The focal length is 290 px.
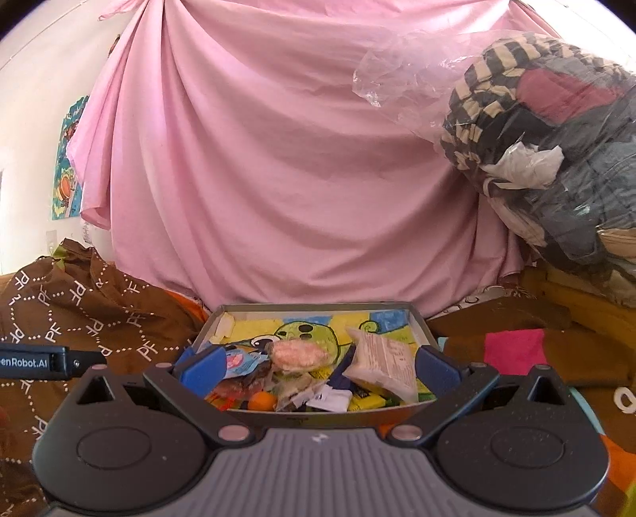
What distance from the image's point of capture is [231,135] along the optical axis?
1.677 ft

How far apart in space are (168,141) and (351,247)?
16.84 inches

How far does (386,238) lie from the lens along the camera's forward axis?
20.35 inches

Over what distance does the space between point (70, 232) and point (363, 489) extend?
0.926 meters

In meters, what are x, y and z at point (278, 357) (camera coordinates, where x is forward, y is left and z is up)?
(0.381, 0.058, -0.109)

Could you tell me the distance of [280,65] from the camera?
504 millimetres

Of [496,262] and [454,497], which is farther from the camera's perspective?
[496,262]

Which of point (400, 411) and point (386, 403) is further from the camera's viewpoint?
point (386, 403)

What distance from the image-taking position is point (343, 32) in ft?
1.493

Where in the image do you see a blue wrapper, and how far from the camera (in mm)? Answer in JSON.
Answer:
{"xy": [240, 362], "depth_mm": 369}

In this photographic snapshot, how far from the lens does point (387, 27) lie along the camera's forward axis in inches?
17.48

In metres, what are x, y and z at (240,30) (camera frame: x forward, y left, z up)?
(0.468, 0.181, 0.543)

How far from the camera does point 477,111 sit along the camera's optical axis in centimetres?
30.3

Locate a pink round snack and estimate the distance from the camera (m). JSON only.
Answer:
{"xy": [298, 354], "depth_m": 0.387}

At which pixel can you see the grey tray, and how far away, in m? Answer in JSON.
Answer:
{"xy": [417, 318], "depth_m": 0.472}

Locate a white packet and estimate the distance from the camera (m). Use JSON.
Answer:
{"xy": [383, 364], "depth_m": 0.335}

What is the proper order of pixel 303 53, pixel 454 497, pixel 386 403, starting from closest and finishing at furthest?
pixel 454 497
pixel 386 403
pixel 303 53

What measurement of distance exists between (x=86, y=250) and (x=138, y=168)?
199 mm

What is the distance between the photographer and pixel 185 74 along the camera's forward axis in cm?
48.7

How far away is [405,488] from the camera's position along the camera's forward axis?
1.59 inches

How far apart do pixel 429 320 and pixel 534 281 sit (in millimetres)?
262
